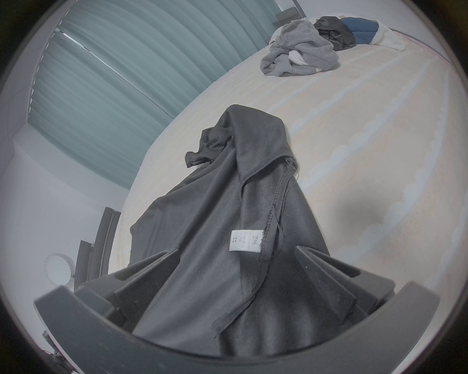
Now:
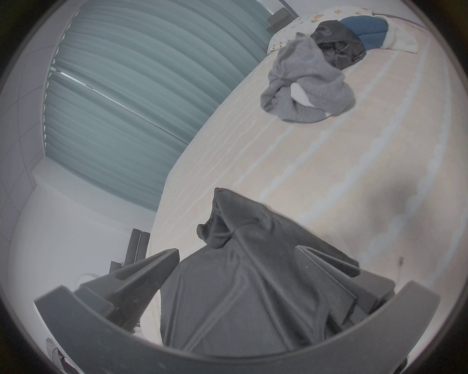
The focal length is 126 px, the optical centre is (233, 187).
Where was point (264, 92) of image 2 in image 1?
[265, 56]
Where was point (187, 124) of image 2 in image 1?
[177, 99]
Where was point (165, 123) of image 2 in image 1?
[154, 95]
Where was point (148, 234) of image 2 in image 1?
[119, 213]
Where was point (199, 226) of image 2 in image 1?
[189, 153]
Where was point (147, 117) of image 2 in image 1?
[138, 87]
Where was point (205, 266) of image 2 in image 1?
[189, 195]
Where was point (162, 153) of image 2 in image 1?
[146, 126]
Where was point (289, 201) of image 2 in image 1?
[287, 114]
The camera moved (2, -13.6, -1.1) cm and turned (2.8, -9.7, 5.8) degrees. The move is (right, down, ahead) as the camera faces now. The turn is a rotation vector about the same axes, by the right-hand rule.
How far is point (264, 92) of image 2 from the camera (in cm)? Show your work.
In image 1: (265, 56)
Lens distortion: too large to triangulate
Estimated depth ~ 27.5 cm
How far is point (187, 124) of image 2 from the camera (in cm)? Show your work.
In image 1: (177, 99)
Lens distortion: too large to triangulate
Estimated depth ~ 128.0 cm
